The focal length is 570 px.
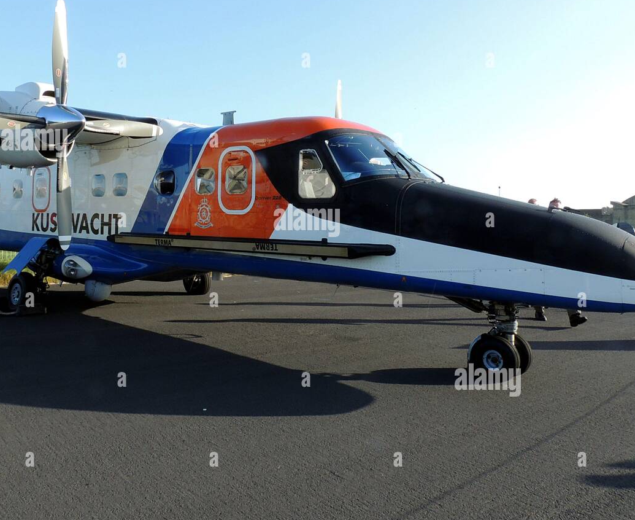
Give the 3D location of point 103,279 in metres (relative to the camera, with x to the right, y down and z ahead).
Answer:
(-3.47, 0.31, 9.26)

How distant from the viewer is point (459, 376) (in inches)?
242

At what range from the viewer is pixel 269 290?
1365 centimetres

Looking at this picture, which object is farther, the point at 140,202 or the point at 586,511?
the point at 140,202

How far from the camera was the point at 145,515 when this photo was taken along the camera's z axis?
316cm

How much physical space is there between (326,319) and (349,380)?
3787 mm

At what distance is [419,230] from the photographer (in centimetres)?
597

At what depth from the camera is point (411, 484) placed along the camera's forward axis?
358cm

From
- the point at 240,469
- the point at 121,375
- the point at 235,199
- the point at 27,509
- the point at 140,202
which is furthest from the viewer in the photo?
the point at 140,202

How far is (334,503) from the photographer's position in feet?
10.9

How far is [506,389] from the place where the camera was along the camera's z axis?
18.7 ft

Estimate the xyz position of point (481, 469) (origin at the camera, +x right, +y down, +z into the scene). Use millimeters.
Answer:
(1075, 1373, 3819)

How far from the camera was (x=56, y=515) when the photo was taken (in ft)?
10.3

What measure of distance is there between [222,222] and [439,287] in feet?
9.91

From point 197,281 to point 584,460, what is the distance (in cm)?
1008

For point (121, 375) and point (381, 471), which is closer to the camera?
point (381, 471)

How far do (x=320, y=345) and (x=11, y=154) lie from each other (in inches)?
211

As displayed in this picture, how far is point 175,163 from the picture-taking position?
820cm

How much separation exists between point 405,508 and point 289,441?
1226 mm

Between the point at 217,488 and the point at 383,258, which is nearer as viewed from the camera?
the point at 217,488

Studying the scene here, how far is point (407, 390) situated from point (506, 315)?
134 cm

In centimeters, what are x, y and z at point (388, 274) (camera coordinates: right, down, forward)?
(76, 16, 620)

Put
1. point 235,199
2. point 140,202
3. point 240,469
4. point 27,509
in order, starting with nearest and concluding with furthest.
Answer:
point 27,509, point 240,469, point 235,199, point 140,202
